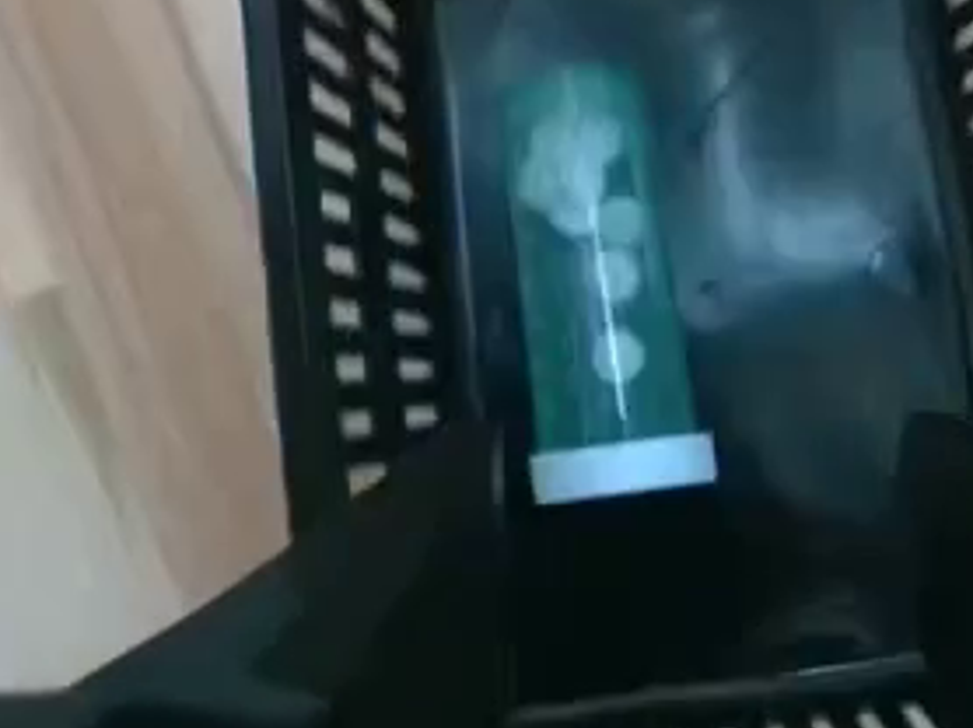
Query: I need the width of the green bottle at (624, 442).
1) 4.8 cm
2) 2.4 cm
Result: 2) 2.4 cm
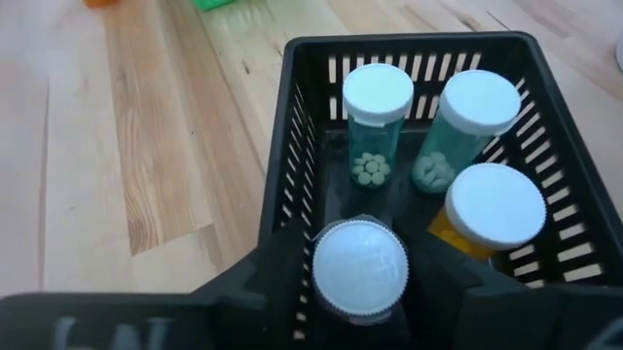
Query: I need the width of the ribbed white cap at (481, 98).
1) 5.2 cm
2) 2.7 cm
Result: 2) 2.7 cm
